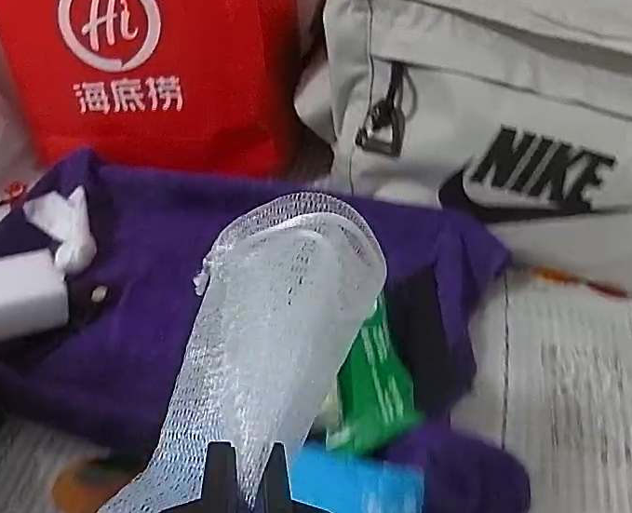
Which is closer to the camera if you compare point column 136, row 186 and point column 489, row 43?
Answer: That would be point column 489, row 43.
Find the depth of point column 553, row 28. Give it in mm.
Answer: Point column 553, row 28 sits about 333 mm away.
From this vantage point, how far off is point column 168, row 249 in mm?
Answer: It's 413 mm away.
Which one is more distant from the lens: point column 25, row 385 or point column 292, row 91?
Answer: The more distant is point column 292, row 91.
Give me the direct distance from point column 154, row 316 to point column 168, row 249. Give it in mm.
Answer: roughly 68 mm
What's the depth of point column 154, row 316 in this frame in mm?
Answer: That's 362 mm.
